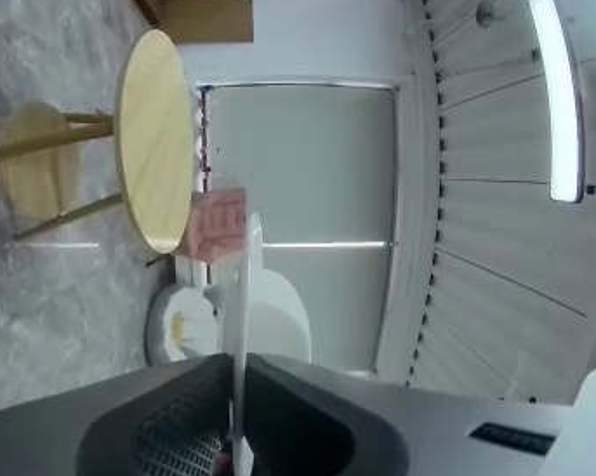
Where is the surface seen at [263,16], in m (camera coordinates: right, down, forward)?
(-0.234, -2.174, 2.083)

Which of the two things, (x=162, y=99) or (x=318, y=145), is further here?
(x=318, y=145)

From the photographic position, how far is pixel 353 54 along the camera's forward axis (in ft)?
7.624

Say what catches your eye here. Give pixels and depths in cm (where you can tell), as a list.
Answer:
- table (152, 139): 47.9 cm
- plate (238, 322)

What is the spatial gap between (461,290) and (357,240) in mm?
1135

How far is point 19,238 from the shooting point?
2.062 ft

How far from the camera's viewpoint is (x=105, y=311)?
1283 millimetres

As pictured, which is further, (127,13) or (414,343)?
(414,343)

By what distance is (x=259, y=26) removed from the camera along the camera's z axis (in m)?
2.104

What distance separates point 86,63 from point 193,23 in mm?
1474

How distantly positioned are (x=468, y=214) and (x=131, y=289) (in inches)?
113.17

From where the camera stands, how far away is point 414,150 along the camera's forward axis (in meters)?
2.624

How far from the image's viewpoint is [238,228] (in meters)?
2.490

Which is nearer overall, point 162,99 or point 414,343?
point 162,99

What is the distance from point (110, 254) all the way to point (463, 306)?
114.35 inches

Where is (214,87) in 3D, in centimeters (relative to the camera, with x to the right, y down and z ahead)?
(-77.7, -151.3, 228.0)

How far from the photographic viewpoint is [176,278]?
247.8 centimetres

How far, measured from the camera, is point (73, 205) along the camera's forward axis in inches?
39.32
